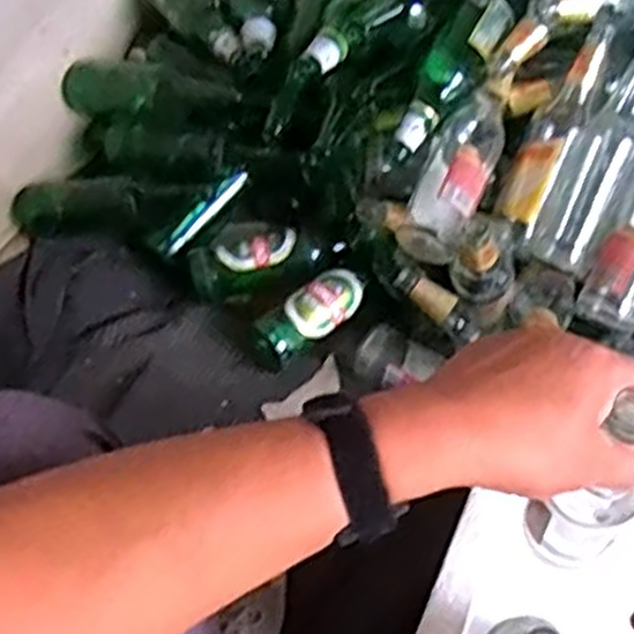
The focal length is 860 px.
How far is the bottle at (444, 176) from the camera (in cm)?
90.6
